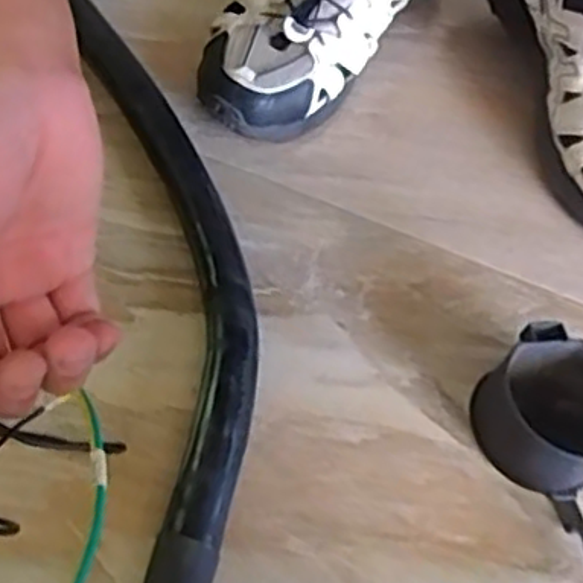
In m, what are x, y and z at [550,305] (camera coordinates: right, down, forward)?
(0.158, 0.005, 0.581)

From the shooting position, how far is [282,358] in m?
0.52

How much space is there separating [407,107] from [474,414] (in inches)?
9.69

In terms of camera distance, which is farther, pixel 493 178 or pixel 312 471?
pixel 493 178

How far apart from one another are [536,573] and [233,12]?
39.8 centimetres

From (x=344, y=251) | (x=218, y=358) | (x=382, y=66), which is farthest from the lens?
(x=382, y=66)

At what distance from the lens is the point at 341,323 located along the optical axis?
54.6cm

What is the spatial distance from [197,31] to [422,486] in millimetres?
374

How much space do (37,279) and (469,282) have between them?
34.0cm

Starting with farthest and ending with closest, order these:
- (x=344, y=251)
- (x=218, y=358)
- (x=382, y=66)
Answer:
1. (x=382, y=66)
2. (x=344, y=251)
3. (x=218, y=358)

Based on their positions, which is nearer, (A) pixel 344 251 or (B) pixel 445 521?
(B) pixel 445 521

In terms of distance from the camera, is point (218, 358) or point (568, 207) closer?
point (218, 358)

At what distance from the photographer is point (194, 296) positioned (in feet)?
1.79

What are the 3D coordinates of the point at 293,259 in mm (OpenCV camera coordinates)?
(0, -22, 565)

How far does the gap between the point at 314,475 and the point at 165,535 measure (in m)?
0.10

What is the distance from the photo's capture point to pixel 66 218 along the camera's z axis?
0.30 metres

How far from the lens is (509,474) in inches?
20.55

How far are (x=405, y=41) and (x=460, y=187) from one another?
0.489 ft

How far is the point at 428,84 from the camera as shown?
674 mm

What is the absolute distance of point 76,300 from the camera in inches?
12.74

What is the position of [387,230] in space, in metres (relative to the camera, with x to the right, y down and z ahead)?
(0.062, -0.042, 0.589)

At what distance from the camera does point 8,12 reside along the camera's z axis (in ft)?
0.92

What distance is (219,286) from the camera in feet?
1.69
